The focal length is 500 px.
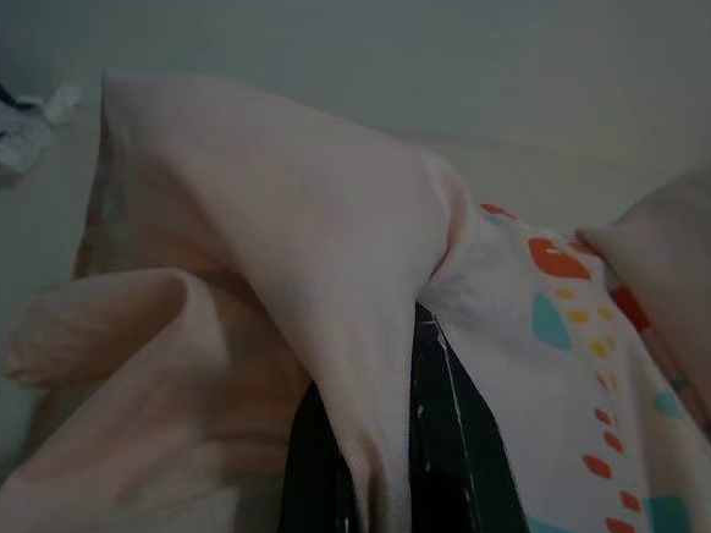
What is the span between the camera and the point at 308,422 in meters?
0.070

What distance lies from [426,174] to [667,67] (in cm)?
101.2

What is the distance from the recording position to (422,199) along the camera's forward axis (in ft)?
0.366

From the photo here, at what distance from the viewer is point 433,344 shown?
0.078 m

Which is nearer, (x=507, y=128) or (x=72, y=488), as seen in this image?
(x=72, y=488)

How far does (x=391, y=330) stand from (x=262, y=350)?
0.032 meters

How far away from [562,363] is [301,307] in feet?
0.287

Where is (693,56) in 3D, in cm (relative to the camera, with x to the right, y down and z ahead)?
(61.0, -37.9, 89.7)

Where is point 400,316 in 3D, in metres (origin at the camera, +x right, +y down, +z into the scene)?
(0.007, 0.008, 0.078)

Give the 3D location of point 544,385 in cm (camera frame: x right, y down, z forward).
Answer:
(4.7, 2.9, 12.3)

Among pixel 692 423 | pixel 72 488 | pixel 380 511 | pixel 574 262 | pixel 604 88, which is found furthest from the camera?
pixel 604 88

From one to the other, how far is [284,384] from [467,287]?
51 mm

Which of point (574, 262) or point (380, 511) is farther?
point (574, 262)

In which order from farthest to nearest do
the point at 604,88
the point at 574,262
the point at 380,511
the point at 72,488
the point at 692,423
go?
the point at 604,88 → the point at 574,262 → the point at 692,423 → the point at 72,488 → the point at 380,511

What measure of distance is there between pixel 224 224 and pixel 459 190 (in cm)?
6.0

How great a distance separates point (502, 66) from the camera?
0.862 metres

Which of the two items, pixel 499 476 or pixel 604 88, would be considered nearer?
pixel 499 476

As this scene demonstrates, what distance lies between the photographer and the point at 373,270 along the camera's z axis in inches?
3.21

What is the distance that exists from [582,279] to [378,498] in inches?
6.54

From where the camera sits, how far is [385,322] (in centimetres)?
7.5

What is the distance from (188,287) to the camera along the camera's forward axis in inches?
3.89

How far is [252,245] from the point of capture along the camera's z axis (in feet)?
0.292

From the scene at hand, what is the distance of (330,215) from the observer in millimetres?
89
